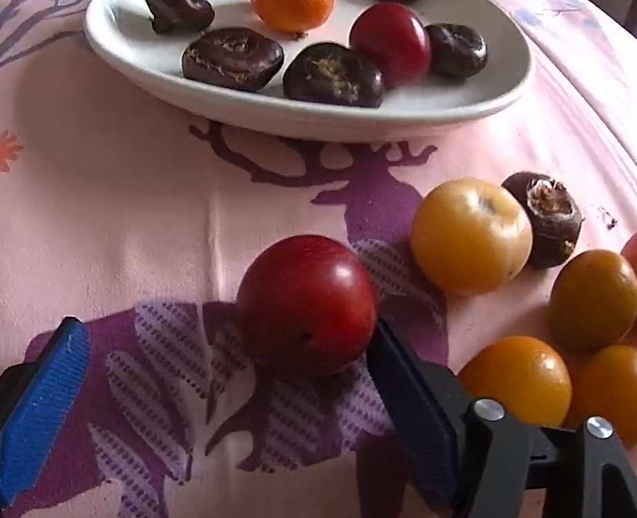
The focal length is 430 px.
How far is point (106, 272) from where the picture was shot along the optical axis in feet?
0.432

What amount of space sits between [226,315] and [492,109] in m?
0.125

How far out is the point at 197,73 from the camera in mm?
159

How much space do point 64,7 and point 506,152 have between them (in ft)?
1.054

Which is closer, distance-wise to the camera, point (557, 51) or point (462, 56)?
point (462, 56)

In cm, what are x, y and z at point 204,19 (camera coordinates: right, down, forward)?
(-5.8, -13.3, 20.3)

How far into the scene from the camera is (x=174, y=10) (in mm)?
187

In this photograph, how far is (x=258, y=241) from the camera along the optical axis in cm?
14.8

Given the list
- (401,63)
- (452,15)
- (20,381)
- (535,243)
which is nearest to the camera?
(20,381)

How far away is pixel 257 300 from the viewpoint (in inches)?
4.06

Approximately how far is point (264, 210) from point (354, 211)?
0.112ft

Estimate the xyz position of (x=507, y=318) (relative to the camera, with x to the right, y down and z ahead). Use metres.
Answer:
(0.070, 0.022, 0.144)

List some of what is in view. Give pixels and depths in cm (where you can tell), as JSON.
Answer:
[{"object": "white plate", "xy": [121, 37]}, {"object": "water chestnut", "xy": [547, 215]}, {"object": "red plum", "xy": [305, 304], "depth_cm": 10.0}, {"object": "yellow plum", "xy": [470, 235], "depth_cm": 12.4}, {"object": "pink deer-print tablecloth", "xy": [107, 202], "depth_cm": 14.8}]

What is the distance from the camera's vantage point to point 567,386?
103 millimetres

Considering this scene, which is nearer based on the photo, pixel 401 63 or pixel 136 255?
pixel 136 255

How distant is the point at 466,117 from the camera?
0.476ft

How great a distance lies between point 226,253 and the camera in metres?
0.143

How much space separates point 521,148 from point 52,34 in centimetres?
29.8
